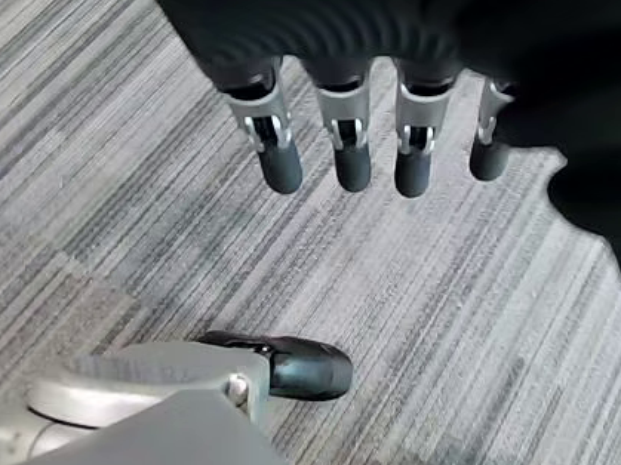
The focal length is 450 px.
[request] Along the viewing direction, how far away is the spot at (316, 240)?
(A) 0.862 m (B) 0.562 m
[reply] (B)
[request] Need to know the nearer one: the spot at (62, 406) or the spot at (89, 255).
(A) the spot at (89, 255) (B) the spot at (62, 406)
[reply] (B)
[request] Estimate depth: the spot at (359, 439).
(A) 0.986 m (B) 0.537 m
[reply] (B)
